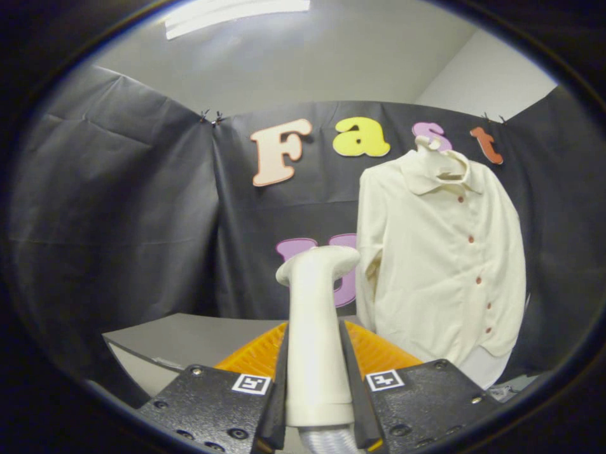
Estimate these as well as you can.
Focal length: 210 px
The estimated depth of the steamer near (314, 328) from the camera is 10.7 centimeters.
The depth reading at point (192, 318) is 47.3 centimeters.
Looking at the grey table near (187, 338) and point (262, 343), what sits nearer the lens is point (262, 343).
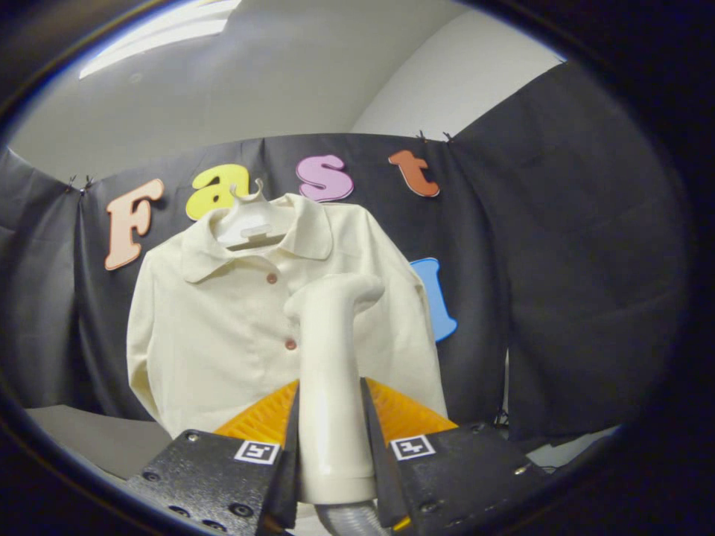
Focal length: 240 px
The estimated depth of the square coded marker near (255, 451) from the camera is 5.3 centimeters.
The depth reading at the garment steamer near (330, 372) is 11.3 centimeters.
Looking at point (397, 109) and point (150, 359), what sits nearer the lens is point (150, 359).
